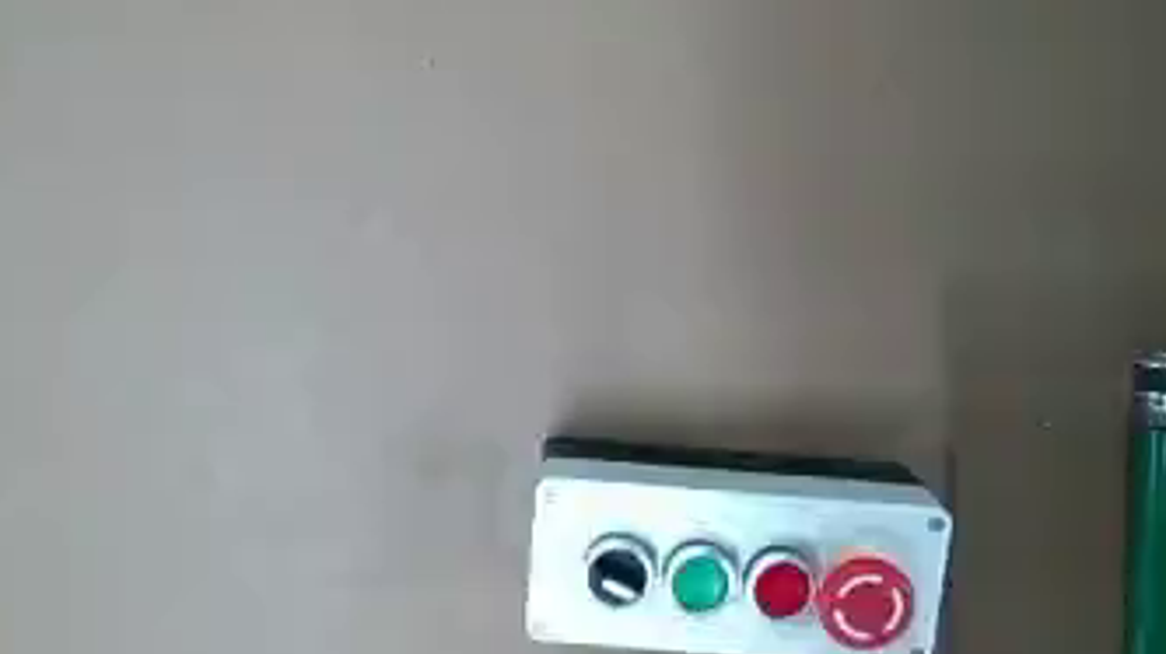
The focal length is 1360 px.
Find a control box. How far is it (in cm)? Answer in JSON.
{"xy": [663, 550], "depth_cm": 55.3}
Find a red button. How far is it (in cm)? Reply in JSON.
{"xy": [866, 603], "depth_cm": 54.2}
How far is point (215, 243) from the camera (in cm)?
59.4
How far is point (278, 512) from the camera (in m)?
0.62
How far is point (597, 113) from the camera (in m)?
0.58
